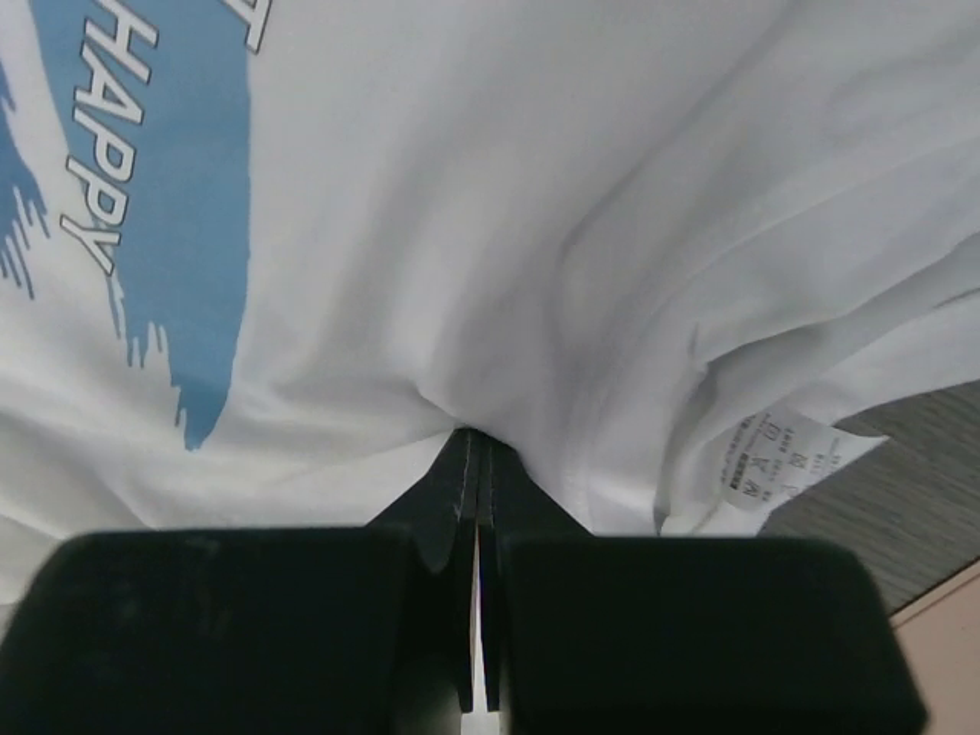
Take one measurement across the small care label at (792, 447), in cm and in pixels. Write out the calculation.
Real size ≈ 1.9 cm
Edges: (768, 408), (814, 483)
Size in the image = √((814 − 768)² + (483 − 408)²) = 88 px
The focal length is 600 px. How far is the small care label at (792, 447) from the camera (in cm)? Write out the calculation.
Depth = focal length × real size ÷ size in the image = 600 × 1.9 ÷ 88 = 13.0 cm
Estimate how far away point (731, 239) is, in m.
0.120
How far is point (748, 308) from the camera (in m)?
0.127
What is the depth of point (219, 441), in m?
0.159
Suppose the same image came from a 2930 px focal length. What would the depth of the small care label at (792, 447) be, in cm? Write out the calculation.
Depth = focal length × real size ÷ size in the image = 2930 × 1.9 ÷ 88 = 63.3 cm
